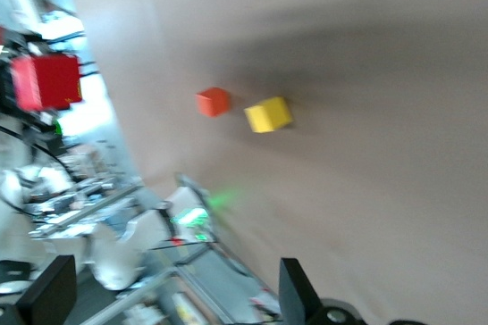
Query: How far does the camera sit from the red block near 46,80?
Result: About 11.1 in.
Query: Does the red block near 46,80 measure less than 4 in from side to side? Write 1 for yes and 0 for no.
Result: 1
